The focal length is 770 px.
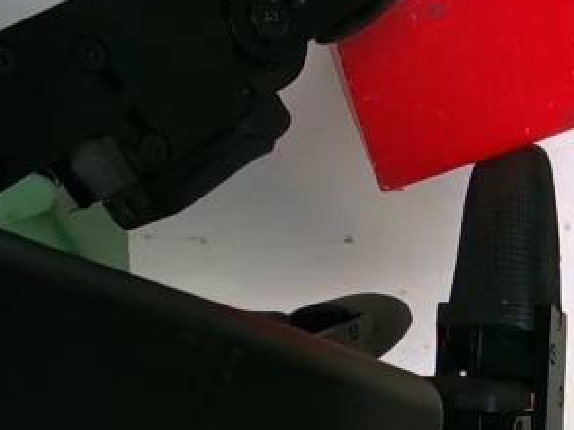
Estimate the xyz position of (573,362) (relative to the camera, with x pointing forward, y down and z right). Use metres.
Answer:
(0.333, 0.066, 0.128)

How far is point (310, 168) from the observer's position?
0.23 m

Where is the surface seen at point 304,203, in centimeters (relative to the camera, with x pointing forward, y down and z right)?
(24.0, -0.4, 0.6)

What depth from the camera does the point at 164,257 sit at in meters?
0.24

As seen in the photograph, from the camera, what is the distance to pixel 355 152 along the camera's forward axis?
231mm

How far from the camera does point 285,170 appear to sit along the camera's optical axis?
0.23m

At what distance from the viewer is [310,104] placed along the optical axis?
0.22 metres

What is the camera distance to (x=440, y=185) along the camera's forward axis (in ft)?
0.81

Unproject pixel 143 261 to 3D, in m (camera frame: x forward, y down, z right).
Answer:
(0.243, 0.014, -0.044)

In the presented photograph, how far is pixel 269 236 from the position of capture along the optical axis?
0.808ft

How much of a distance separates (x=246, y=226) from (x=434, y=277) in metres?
0.08

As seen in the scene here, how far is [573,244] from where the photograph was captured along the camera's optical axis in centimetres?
28.0

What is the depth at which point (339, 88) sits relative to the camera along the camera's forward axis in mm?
215
